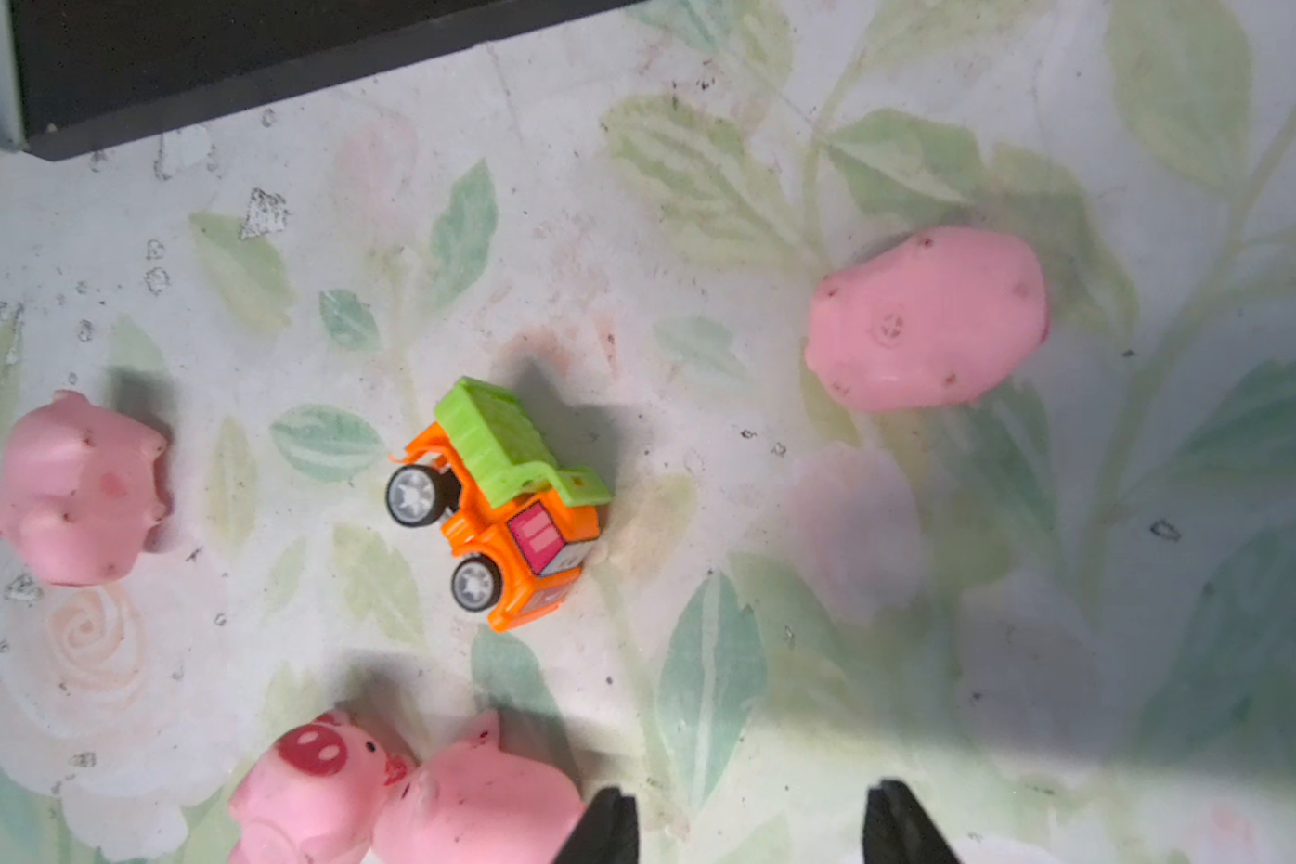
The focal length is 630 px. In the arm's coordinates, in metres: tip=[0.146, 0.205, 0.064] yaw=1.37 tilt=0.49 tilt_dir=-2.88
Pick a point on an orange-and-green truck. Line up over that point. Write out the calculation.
Orange-and-green truck: pixel (481, 476)
Going straight down, the gripper lands at: (790, 672)
Offset right in the picture ≈ -0.064 m
Offset up in the picture ≈ 0.044 m
Picture right, in the arm's axes = (cos(yaw), sin(yaw)) = (cos(1.37), sin(1.37)) = (0.199, 0.980)
Picture up, in the arm's axes = (-sin(yaw), cos(yaw)) = (-0.980, 0.199)
Move = offset right × picture right + offset up × picture up = -0.064 × (0.199, 0.980) + 0.044 × (-0.980, 0.199) = (-0.056, -0.054) m
Goal = tip + move = (0.146, 0.205) + (-0.056, -0.054) = (0.090, 0.151) m
Distance to move = √((-0.056)² + (-0.054)²) = 0.078 m
Already lined up (within 0.02 m)? 0.078 ≥ 0.02, so no
